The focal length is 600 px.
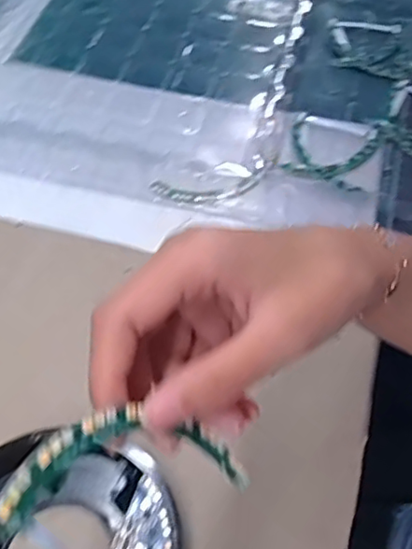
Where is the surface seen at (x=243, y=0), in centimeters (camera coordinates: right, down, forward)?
(3.6, -25.5, 55.1)

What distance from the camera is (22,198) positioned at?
464 millimetres

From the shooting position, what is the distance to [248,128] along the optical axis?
47.8 cm

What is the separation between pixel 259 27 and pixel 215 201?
199mm

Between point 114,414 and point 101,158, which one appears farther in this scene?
point 101,158

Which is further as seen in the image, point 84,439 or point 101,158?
point 101,158

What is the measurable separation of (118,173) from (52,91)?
0.118 metres

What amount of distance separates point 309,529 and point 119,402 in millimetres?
189

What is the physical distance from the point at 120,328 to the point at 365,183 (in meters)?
0.308

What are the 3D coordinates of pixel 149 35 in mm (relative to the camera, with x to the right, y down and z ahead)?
(-50, -220, 556)

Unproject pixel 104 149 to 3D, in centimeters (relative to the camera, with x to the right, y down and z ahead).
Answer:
(-7.5, -9.5, 46.3)

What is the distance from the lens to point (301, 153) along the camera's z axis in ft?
1.537

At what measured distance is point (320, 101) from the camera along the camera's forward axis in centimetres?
50.4

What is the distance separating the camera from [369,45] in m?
0.541

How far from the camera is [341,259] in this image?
8.69 inches

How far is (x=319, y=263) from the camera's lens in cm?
21.5

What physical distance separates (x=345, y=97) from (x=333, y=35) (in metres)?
0.085

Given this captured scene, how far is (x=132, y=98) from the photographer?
0.511 m

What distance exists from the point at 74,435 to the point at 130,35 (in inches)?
18.44

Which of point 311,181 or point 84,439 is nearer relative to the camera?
point 84,439

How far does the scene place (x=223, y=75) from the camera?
0.528m
